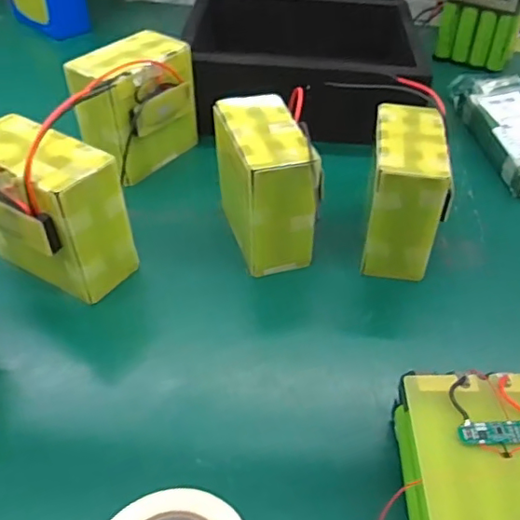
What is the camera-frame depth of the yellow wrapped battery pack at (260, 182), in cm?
62.9
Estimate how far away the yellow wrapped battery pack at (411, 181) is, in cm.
64.1
